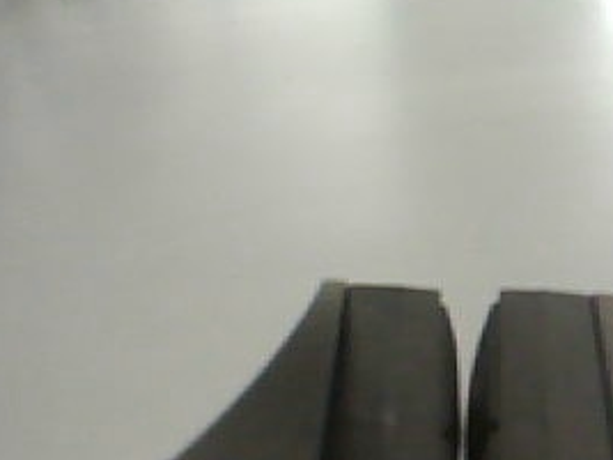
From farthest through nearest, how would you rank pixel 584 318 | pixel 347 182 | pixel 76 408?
1. pixel 347 182
2. pixel 76 408
3. pixel 584 318

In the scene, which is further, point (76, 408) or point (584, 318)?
point (76, 408)

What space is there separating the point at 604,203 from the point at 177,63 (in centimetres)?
143.7

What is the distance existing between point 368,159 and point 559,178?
1.397 ft

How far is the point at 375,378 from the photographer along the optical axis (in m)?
0.100

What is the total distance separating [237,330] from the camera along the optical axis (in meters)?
1.933

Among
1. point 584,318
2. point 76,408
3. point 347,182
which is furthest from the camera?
point 347,182

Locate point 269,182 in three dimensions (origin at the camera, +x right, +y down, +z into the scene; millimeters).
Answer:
(-76, -100, 2420)

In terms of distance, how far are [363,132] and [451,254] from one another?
60.7 cm

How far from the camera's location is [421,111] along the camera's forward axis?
265.1cm

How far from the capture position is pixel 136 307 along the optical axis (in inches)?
80.56

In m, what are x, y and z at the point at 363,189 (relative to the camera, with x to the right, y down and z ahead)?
(0.117, -0.082, 2.330)

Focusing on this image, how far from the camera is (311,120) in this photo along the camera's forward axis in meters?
2.677

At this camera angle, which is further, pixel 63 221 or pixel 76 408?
pixel 63 221

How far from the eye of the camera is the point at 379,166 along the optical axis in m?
2.410

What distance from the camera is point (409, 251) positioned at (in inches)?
82.00

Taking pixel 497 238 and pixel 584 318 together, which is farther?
pixel 497 238

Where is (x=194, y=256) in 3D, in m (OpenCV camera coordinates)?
(-0.206, 0.047, 2.173)

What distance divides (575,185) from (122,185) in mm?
962

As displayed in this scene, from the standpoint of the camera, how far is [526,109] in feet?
8.485

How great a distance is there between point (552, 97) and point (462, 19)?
0.663 meters

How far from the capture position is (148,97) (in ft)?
9.676

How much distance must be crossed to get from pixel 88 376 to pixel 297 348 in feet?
5.983
